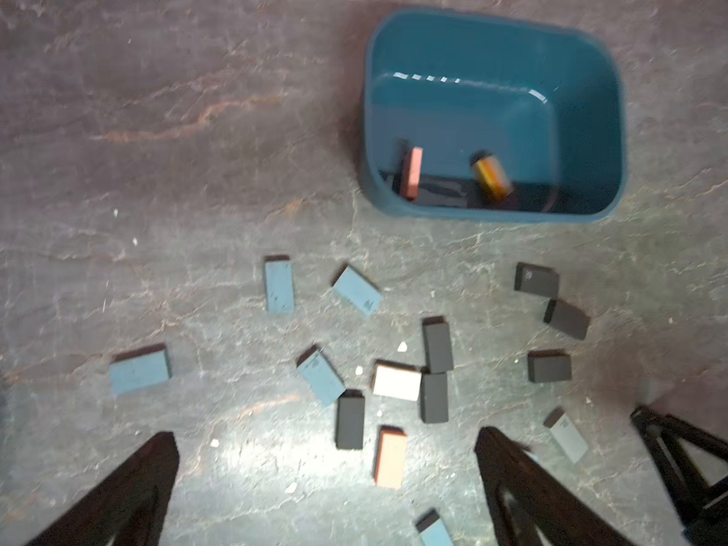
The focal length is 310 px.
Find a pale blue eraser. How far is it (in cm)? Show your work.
Location: (279, 271)
Opposite edges: (277, 260), (281, 313)
Apparent span = √((281 - 277)² + (313 - 260)²) = 53 px
Physical span ≈ 4.6 cm
Depth = focal length × physical span / apparent span = 310 × 4.6 / 53 = 26.9 cm
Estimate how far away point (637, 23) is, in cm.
37.0
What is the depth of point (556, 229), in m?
0.34
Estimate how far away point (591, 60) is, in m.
0.29
